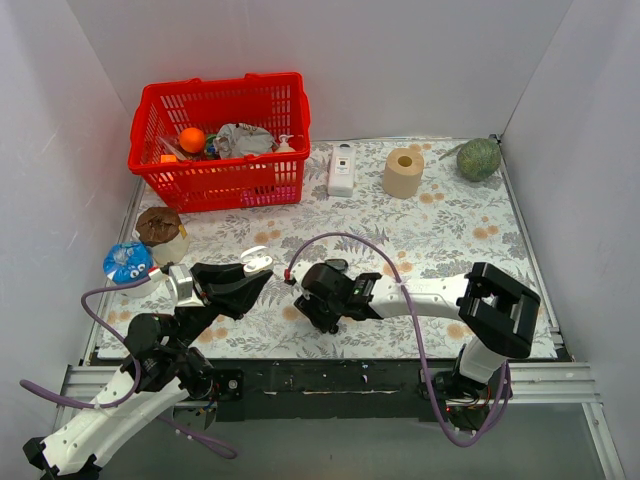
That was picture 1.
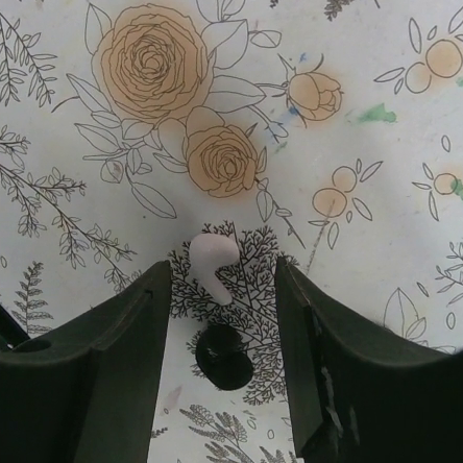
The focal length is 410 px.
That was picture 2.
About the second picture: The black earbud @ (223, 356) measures 0.8 inches across.
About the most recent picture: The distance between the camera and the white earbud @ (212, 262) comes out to 6.4 inches.
